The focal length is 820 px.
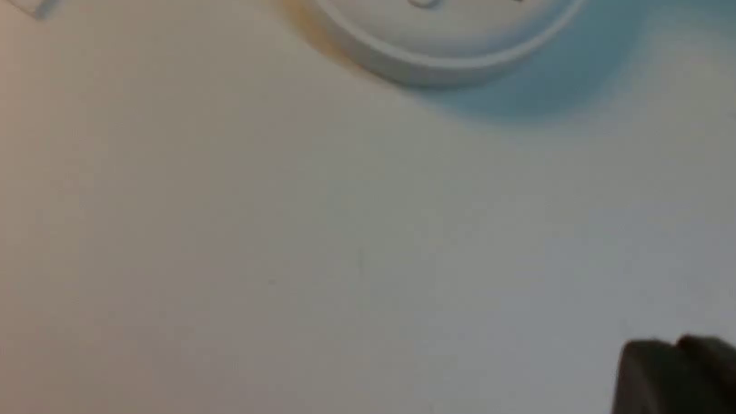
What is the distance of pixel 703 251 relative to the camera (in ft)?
1.15

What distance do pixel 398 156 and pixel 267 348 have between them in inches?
3.72

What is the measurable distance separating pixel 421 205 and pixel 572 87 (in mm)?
85

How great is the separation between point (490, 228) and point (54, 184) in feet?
0.58

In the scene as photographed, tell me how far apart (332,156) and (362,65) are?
1.63 inches

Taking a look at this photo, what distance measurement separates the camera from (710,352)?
11.5 cm

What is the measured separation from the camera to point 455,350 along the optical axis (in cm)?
33.4

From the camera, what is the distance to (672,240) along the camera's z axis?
0.35 metres

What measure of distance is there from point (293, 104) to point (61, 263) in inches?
4.42

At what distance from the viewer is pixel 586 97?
0.36 metres

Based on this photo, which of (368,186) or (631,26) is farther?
(631,26)

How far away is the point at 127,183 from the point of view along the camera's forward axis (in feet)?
1.09

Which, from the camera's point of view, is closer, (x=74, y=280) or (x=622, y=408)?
(x=622, y=408)

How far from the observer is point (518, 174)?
13.72 inches

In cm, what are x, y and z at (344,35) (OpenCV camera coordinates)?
(-1.0, -7.0, 33.1)

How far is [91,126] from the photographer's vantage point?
0.33 metres

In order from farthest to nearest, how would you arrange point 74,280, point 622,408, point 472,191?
point 472,191 > point 74,280 > point 622,408

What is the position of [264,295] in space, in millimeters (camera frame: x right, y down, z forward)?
(-41, 35, 330)

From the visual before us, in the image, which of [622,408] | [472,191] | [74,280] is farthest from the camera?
[472,191]

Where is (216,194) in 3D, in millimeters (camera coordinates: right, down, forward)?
(-61, -5, 334)

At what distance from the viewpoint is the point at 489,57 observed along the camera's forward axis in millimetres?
328

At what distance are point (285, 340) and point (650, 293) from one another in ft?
0.50
